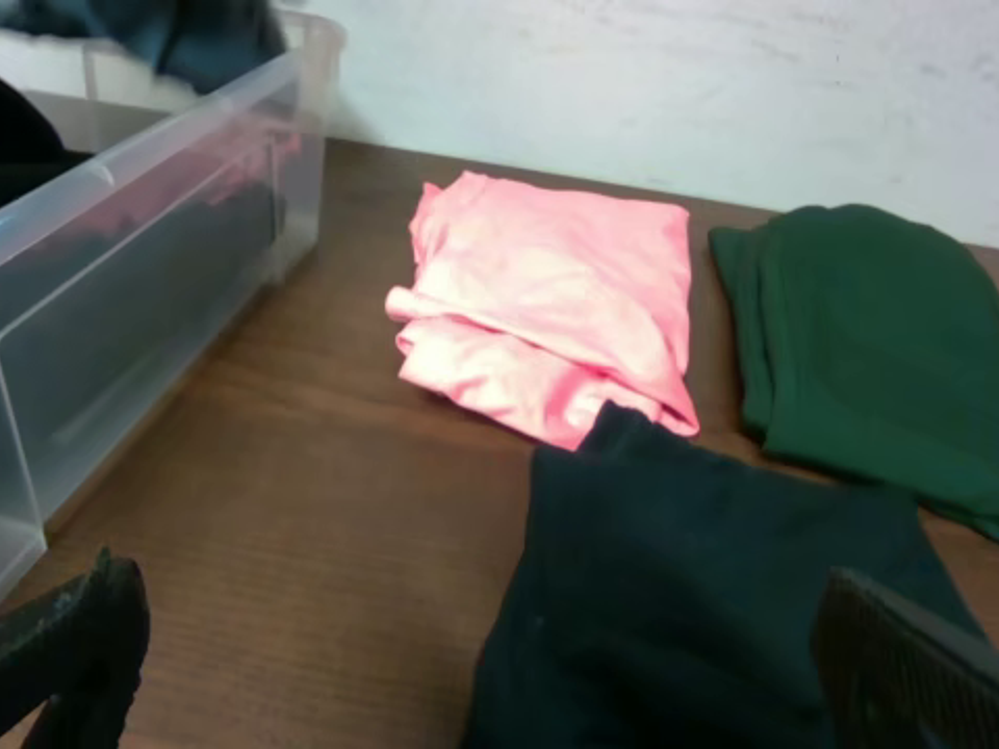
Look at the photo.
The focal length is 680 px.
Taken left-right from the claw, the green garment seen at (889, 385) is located 21 cm right.
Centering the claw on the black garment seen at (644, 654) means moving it 5 cm right and 11 cm down.
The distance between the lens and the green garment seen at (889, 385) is 34 cm.
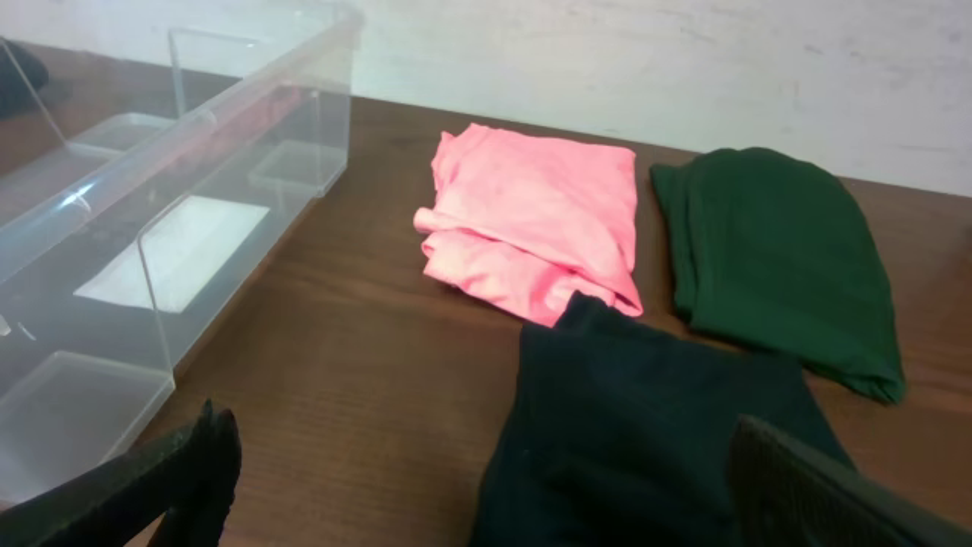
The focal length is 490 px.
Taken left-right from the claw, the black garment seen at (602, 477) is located 5 cm right.
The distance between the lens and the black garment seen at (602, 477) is 22 cm.
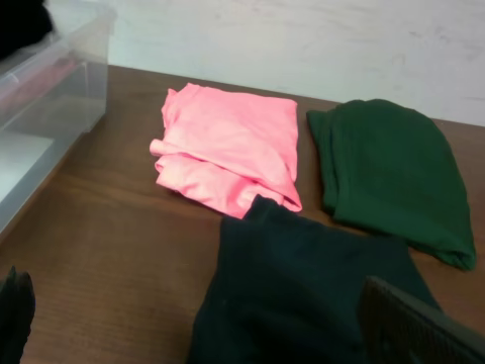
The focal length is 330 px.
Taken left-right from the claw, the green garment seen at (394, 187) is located 21 cm right.
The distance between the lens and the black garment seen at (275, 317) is 22 cm.
